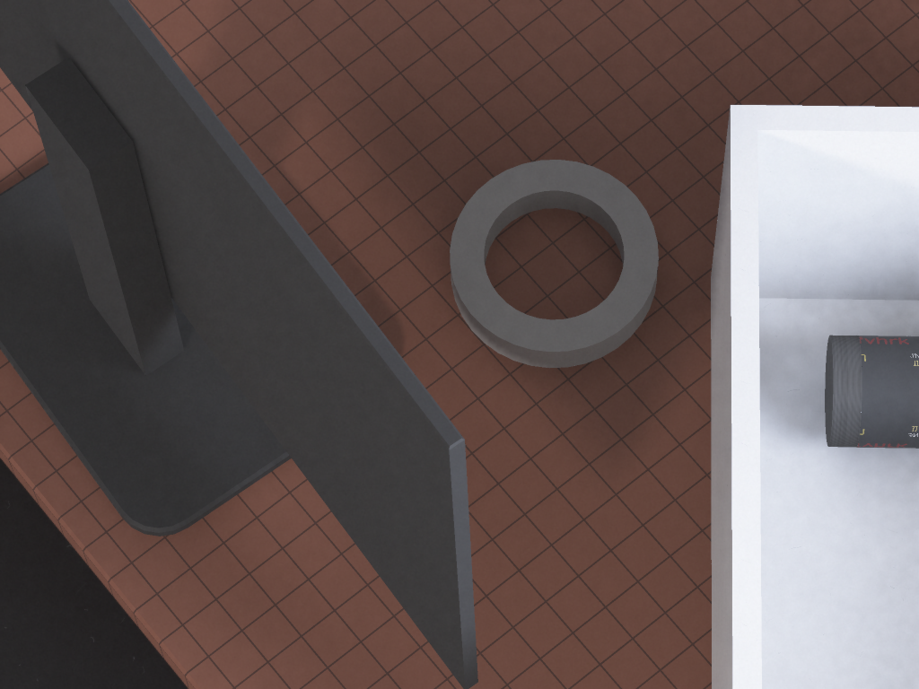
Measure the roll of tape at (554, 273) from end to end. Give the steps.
Actual size ≈ 11.6 cm
Opposite edges: (554, 160), (554, 367)
Size in the image = 367 − 160 = 207 px
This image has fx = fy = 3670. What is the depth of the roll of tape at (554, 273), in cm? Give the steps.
Depth = focal length × actual size / size in the image = 3670 × 11.6 / 207 = 205.7 cm
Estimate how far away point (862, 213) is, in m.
1.89
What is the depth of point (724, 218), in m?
1.85
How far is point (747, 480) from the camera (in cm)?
173.2
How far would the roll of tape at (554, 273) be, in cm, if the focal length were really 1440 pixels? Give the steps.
Depth = focal length × actual size / size in the image = 1440 × 11.6 / 207 = 80.7 cm
